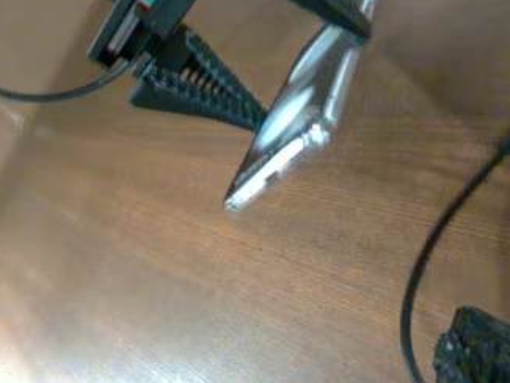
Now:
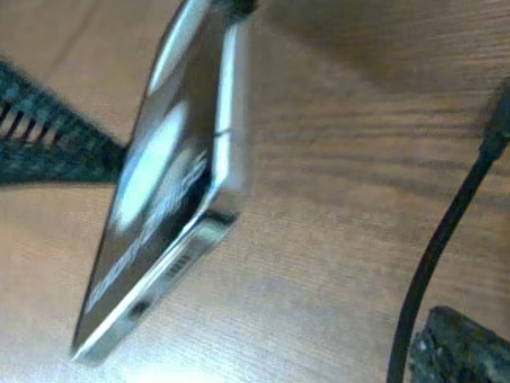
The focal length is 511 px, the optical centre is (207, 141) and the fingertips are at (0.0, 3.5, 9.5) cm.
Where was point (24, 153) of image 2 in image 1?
[212, 98]
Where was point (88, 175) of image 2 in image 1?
[243, 121]
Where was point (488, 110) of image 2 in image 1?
[509, 128]
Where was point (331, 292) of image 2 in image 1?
[384, 238]
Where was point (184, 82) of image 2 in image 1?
[313, 77]
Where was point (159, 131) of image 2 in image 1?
[294, 99]
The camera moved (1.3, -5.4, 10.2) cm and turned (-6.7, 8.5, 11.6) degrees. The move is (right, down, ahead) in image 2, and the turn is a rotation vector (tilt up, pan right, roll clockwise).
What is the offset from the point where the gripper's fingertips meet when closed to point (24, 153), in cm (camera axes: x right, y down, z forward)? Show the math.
In image 1: (212, 98)
Lens distortion: small
Without the rotation = (212, 98) rotated by (6.7, -8.5, -11.6) degrees = (120, 44)
Parallax in y = 44 - 153 = -109 px
Pixels from centre = 44 - 141 = -97 px
Depth = (focal length * move down - pixels from centre * move ahead) / parallax = (511 * (-5.4) - (-97) * 10.2) / (-109) = (-2759.4 - (-989.4)) / (-109) = -1770 / (-109) = 16.2 cm
Right of the camera = (x - centre x) * depth / focal length = (24 - 207) * 16.2 / 511 = -5.8 cm
Down from the camera = (y - centre y) * depth / focal length = (153 - 141) * 16.2 / 511 = 0.4 cm
Offset = (right, down, depth) - fingertips = (-5.8, 0.4, 16.2) - (0.0, 3.5, 9.5) = (-5.8, -3.1, 6.7) cm
Is that point where the fingertips would close? no
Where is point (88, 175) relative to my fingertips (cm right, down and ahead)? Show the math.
In image 1: (243, 121)
Lens distortion: small
Without the rotation = (243, 121) rotated by (6.7, -8.5, -11.6) degrees = (157, 62)
Parallax in y = 62 - 175 = -113 px
Pixels from centre = 62 - 141 = -79 px
Depth = (focal length * move down - pixels from centre * move ahead) / parallax = (511 * (-5.4) - (-79) * 10.2) / (-113) = (-2759.4 - (-805.8)) / (-113) = -1953.6 / (-113) = 17.3 cm
Right of the camera = (x - centre x) * depth / focal length = (88 - 207) * 17.3 / 511 = -4.0 cm
Down from the camera = (y - centre y) * depth / focal length = (175 - 141) * 17.3 / 511 = 1.2 cm
Offset = (right, down, depth) - fingertips = (-4.0, 1.2, 17.3) - (0.0, 3.5, 9.5) = (-4.0, -2.3, 7.8) cm
Is that point where the fingertips would close? no
